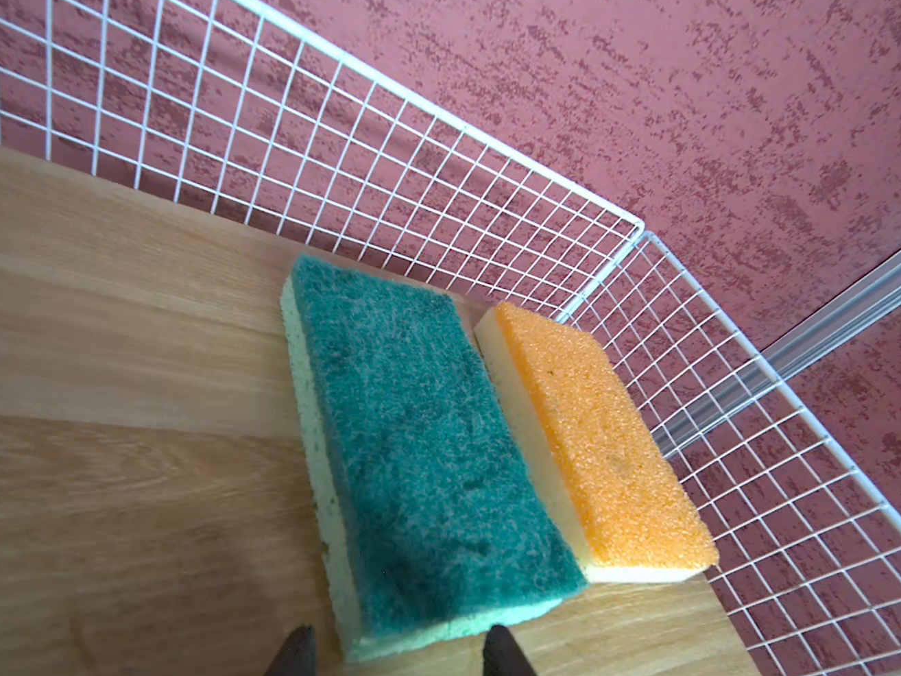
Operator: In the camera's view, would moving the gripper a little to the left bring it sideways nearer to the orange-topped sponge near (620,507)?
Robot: no
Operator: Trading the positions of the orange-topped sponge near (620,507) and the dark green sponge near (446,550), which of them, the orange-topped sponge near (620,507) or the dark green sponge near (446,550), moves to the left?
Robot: the orange-topped sponge
